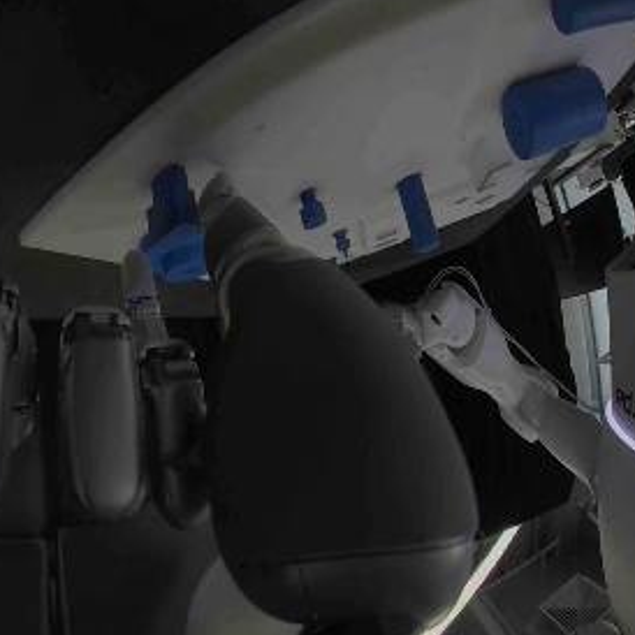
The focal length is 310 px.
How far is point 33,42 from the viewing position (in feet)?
0.154

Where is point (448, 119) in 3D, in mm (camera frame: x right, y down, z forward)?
(68, -74, 138)

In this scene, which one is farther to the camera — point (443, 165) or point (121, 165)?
point (443, 165)

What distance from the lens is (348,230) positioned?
1.016 ft

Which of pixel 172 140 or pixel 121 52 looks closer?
pixel 121 52

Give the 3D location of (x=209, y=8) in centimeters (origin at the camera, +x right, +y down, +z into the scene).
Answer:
(-2.6, -7.3, 7.0)

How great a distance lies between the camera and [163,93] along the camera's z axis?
90mm

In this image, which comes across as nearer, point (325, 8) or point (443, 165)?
point (325, 8)

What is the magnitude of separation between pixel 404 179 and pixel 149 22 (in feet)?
0.515

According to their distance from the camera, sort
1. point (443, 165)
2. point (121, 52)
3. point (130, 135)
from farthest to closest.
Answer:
point (443, 165) > point (130, 135) > point (121, 52)

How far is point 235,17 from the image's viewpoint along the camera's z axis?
7.7 cm

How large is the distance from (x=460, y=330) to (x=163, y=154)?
510mm

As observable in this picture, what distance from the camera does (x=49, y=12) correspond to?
4.4 cm

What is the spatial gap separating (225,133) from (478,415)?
1.503 metres

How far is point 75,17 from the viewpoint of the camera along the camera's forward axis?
5.0 centimetres

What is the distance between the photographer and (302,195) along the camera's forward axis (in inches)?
6.22

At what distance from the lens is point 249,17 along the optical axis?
0.079m

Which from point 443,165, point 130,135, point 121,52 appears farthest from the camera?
point 443,165

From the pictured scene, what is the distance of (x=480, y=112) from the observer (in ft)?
0.552

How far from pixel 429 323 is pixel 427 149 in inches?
14.48

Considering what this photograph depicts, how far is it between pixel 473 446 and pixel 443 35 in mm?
1506

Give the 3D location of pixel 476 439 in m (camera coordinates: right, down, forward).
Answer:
(0.731, 0.423, 1.325)
